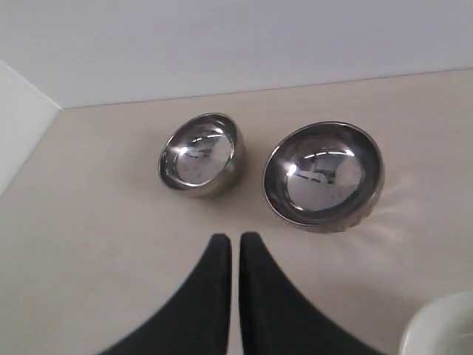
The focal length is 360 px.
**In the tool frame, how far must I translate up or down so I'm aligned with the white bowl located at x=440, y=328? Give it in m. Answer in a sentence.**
For the arm to point straight at the white bowl located at x=440, y=328, its up/down shift in the gripper's own frame is 0.178 m down.

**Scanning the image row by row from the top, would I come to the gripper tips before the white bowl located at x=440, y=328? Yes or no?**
Yes.

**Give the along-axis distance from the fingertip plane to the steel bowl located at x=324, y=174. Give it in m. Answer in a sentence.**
The fingertips would draw level with the steel bowl located at x=324, y=174 after a forward move of 0.316 m.

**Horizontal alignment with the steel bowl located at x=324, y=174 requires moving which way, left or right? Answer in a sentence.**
The side of the gripper that the steel bowl located at x=324, y=174 is on is the right.

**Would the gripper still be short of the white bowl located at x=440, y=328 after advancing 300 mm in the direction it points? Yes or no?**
no

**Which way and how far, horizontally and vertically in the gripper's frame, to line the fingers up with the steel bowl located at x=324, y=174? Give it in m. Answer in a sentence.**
To line the gripper up with the steel bowl located at x=324, y=174 in its own frame, it should move 0.114 m to the right and 0.100 m down.

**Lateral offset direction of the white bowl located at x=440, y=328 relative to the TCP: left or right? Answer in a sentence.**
From the hand's current position, the white bowl located at x=440, y=328 is to the right.

